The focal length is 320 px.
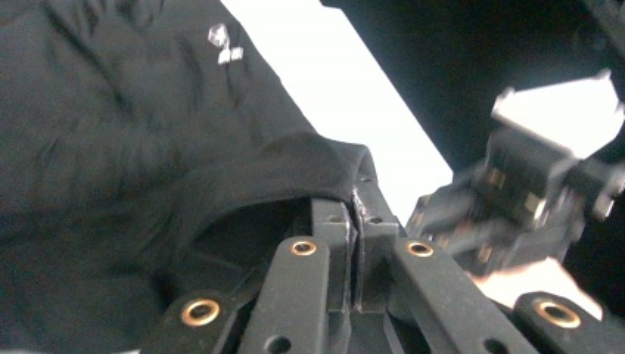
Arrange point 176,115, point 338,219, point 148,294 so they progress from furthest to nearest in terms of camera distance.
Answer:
1. point 176,115
2. point 148,294
3. point 338,219

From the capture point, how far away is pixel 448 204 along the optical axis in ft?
0.654

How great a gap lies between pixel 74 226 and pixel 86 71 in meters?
0.104

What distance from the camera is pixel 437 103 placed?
59.8 centimetres

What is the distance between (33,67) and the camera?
18.8 centimetres

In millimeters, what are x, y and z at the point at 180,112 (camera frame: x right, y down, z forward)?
(-98, -48, 238)

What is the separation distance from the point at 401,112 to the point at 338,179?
1.428ft

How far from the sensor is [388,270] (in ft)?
0.267

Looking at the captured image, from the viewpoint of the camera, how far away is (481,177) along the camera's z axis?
8.08 inches

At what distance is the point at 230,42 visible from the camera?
0.299 m

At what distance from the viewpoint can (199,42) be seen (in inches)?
10.70

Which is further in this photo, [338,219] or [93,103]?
[93,103]

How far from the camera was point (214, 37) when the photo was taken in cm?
28.6

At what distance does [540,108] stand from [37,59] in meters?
0.292

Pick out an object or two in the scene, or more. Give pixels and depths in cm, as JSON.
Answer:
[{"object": "small white logo", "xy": [224, 44], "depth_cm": 29.2}]

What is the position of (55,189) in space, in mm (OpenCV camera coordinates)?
(-139, 7, 172)

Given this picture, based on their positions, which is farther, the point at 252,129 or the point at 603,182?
the point at 252,129

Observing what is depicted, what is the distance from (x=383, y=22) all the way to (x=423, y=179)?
335 mm
